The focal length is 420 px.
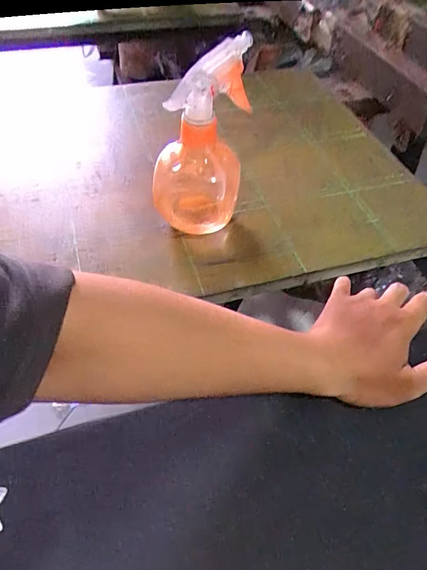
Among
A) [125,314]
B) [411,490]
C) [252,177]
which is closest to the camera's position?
[125,314]

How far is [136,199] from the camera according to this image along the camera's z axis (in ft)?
1.486

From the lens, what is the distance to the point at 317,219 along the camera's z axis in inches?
17.24

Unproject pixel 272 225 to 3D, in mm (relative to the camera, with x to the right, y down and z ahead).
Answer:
(61, -62, 437)

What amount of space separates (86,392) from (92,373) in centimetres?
1.6

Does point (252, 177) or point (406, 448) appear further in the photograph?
point (252, 177)

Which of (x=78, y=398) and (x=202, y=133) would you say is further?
(x=202, y=133)

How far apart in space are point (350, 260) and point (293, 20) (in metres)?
0.532

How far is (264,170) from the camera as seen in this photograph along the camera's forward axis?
0.479 meters

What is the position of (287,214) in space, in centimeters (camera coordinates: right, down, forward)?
(7.6, -7.3, 43.5)

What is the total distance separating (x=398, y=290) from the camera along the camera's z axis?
34.1cm

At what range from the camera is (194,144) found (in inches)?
14.75

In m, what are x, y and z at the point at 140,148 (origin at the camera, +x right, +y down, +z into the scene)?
(-0.092, -0.172, 0.532)

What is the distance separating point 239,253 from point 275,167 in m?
0.128

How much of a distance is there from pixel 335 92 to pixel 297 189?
0.312 m

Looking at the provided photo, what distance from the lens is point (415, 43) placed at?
0.663 m

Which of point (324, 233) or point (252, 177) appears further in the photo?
point (252, 177)

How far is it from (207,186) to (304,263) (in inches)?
4.70

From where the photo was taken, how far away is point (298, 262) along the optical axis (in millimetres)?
406

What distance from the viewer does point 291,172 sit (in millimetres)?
460

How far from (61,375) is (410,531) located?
0.235 metres

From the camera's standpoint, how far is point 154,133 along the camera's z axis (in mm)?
555

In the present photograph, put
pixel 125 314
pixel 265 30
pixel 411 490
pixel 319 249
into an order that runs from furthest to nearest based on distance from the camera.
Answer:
1. pixel 265 30
2. pixel 319 249
3. pixel 411 490
4. pixel 125 314
